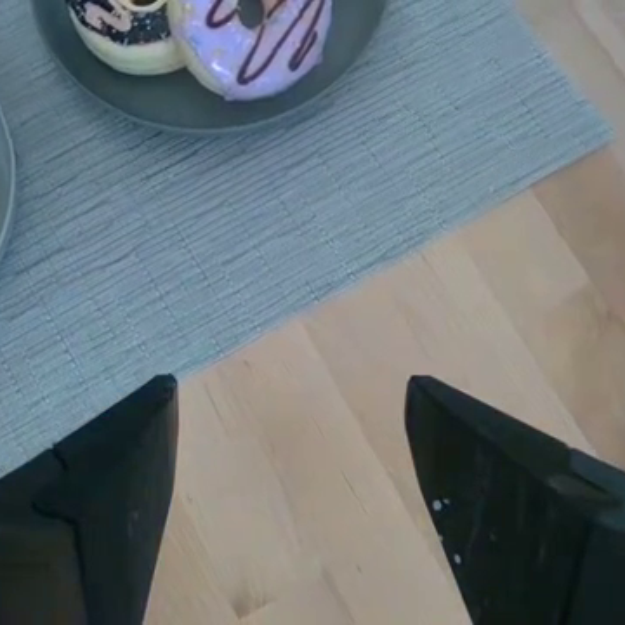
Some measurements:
If the frame stays fixed, which way must the picture move to put the dark plate at (169, 103) in the centre, left or right?
Answer:
Right.
If every pixel's x were replaced by width minus x, which side would the dark plate at (169, 103) land on, left or right?
Answer:
Right.
